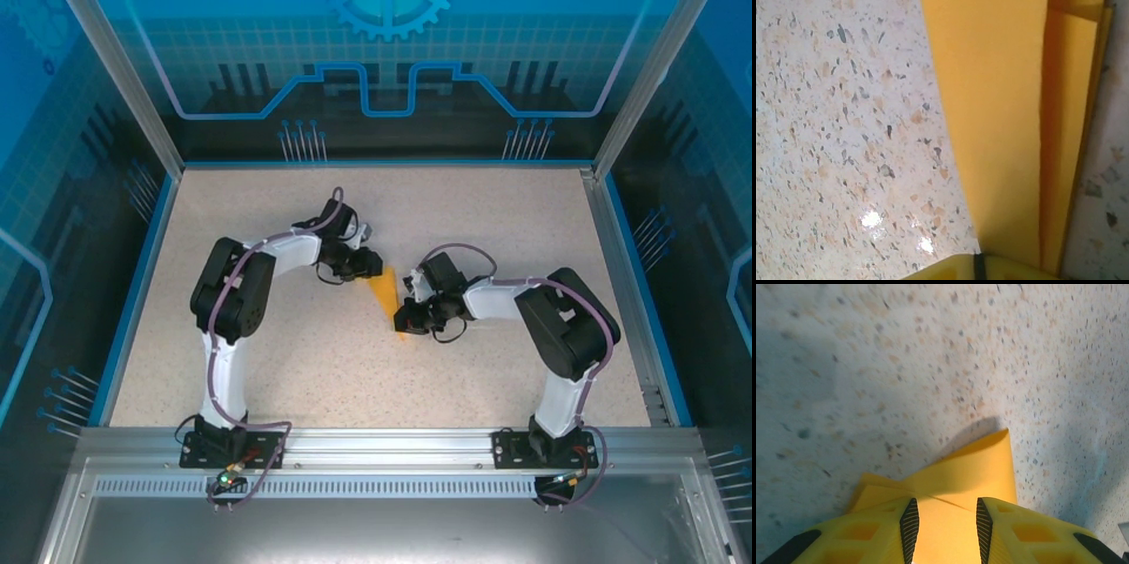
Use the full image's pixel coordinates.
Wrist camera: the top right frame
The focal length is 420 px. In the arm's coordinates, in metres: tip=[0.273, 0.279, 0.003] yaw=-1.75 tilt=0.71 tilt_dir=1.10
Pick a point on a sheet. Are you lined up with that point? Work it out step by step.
Sheet: at (992, 22)
Spot straight below the gripper: (988, 274)
Error right in the picture ≈ 0.005 m
Error up in the picture ≈ 0.055 m
Picture right, in the arm's axes = (cos(yaw), sin(yaw)) = (cos(-1.75), sin(-1.75)) = (-0.178, -0.984)
Picture up, in the arm's axes = (-sin(yaw), cos(yaw)) = (0.984, -0.178)
Move = error right × picture right + error up × picture up = 0.005 × (-0.178, -0.984) + 0.055 × (0.984, -0.178) = (0.053, -0.015) m
Goal = tip + move = (0.273, 0.279) + (0.053, -0.015) = (0.326, 0.264) m
Length of the move = √(0.053² + (-0.015)²) = 0.055 m
Lined up (within 0.02 m)? 0.055 ≥ 0.02, so no
